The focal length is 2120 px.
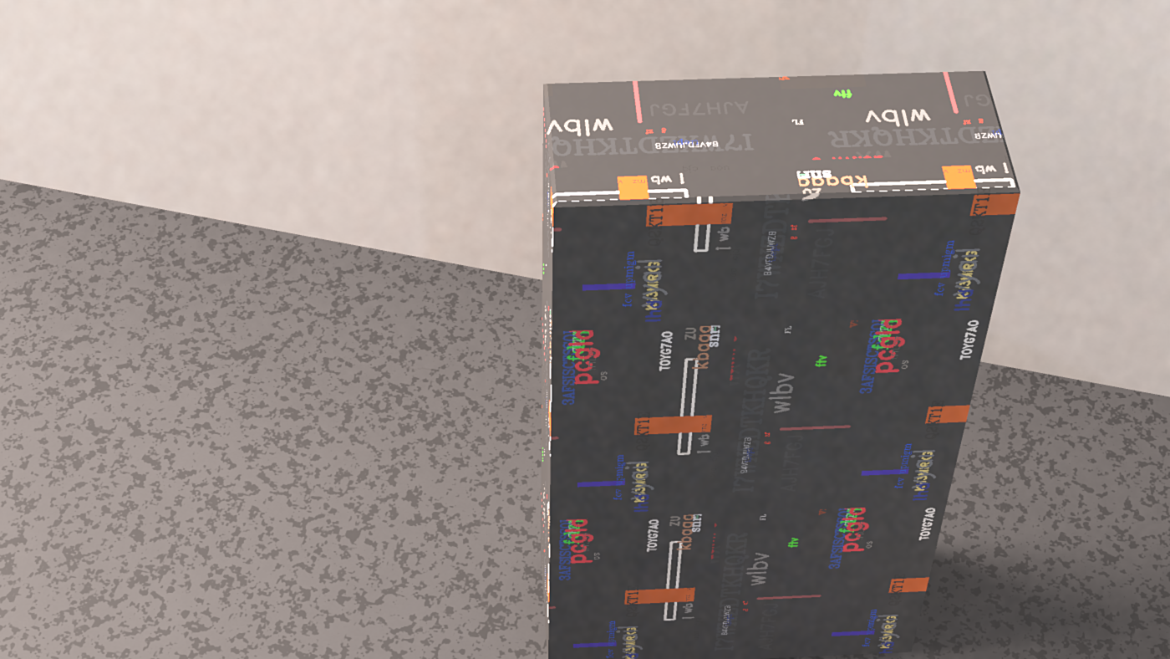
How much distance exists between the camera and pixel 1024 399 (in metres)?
0.607

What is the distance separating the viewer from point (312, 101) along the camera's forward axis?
603 mm

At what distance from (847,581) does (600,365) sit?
10.5 centimetres

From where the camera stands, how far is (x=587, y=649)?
53.7cm

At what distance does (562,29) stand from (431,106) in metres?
0.051

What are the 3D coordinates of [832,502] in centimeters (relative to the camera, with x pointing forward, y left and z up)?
(49.8, -5.8, -4.0)

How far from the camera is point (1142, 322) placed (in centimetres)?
59.0

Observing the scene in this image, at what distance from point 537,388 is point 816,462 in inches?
5.43

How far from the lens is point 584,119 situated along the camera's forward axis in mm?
436

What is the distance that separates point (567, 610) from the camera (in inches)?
20.62

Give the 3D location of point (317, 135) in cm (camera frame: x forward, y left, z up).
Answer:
(61.3, 7.7, 5.6)

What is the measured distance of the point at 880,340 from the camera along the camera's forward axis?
456mm

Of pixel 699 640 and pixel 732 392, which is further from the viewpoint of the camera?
pixel 699 640

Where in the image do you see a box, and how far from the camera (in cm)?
(759,355), 45.7 cm

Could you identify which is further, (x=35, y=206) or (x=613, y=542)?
(x=35, y=206)

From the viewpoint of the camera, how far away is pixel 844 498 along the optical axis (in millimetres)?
497

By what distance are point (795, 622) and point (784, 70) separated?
14.3 centimetres

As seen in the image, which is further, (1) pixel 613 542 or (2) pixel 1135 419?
(2) pixel 1135 419
